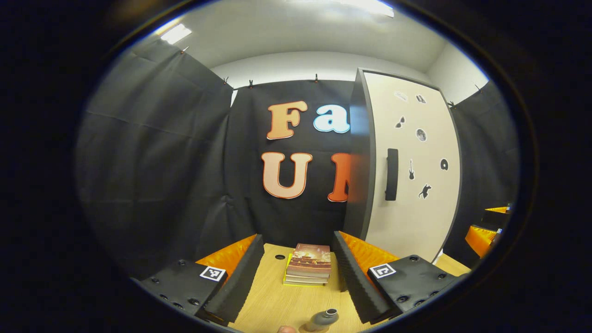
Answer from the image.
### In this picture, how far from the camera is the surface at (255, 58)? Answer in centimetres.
approximately 114.3 centimetres

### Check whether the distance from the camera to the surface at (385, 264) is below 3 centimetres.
no

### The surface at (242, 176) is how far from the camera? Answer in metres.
approximately 0.950 metres

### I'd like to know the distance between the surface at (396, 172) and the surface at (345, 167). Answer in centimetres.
approximately 51.2 centimetres

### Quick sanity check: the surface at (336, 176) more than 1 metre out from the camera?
no

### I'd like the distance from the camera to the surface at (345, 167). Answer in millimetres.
approximately 806 millimetres

